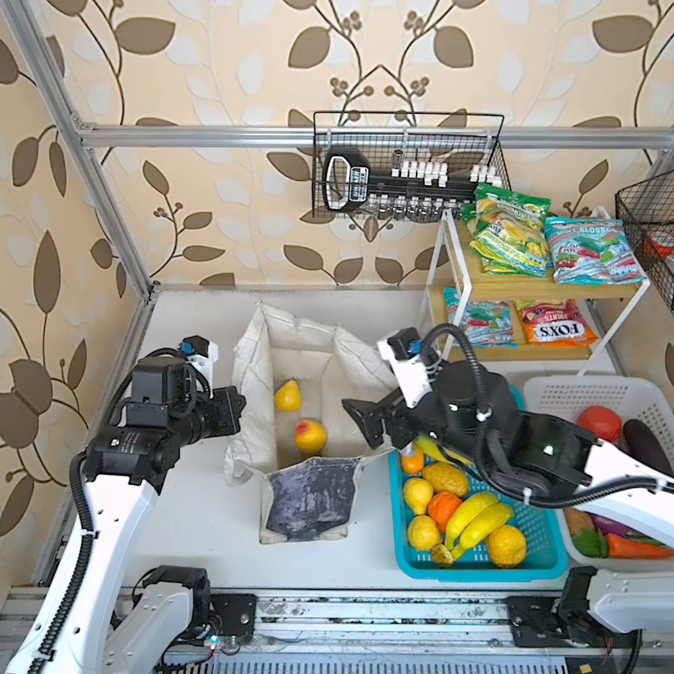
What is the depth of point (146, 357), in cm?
58.5
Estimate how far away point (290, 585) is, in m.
0.79
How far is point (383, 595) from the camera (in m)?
0.78
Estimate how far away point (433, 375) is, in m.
0.64
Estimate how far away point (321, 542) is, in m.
0.82
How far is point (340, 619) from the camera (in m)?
0.77
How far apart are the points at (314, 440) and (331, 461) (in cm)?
24.1
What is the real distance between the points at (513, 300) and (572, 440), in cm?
52.5
